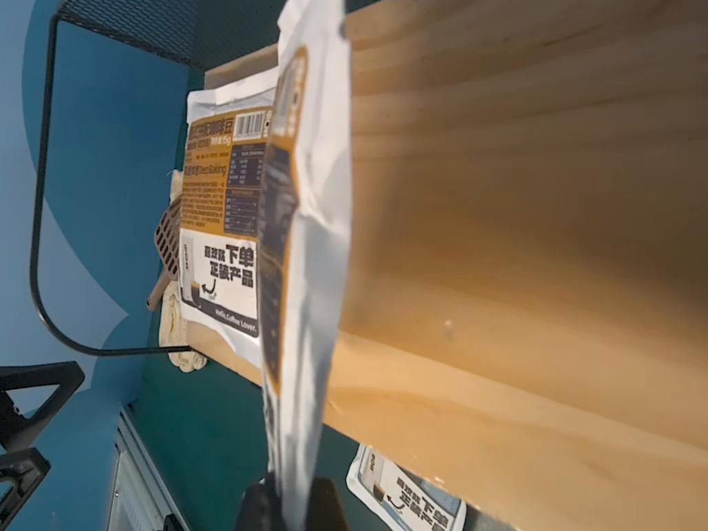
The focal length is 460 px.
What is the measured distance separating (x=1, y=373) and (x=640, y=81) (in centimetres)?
35.7

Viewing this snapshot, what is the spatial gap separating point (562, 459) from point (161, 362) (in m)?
0.64

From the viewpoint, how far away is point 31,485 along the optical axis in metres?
0.21

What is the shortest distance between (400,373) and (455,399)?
2.0cm

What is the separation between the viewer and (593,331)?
0.410ft

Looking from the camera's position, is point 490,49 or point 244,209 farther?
point 244,209

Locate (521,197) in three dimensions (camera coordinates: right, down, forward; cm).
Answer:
(4.3, -1.7, 13.5)

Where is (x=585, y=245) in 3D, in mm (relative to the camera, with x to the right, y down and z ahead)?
(54, -5, 126)

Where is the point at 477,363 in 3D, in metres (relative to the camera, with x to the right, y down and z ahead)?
(0.034, 0.026, 0.144)

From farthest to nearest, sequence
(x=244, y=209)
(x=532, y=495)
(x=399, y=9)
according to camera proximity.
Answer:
(x=244, y=209), (x=399, y=9), (x=532, y=495)

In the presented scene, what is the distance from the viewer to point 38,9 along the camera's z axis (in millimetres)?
491

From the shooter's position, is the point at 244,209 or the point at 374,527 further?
the point at 374,527

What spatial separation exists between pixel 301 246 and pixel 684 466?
96 mm

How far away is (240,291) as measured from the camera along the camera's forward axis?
0.675 ft

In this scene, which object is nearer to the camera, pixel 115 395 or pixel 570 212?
pixel 570 212

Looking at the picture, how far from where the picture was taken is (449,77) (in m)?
0.15

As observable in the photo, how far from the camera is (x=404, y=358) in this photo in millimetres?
160

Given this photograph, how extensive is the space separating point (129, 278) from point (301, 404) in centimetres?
69.2

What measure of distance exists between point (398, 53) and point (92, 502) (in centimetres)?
92.2

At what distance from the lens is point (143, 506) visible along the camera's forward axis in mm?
680

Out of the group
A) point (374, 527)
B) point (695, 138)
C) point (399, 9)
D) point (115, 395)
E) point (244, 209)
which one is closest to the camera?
point (695, 138)

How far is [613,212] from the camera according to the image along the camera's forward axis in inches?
4.79

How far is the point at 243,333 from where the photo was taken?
206 millimetres
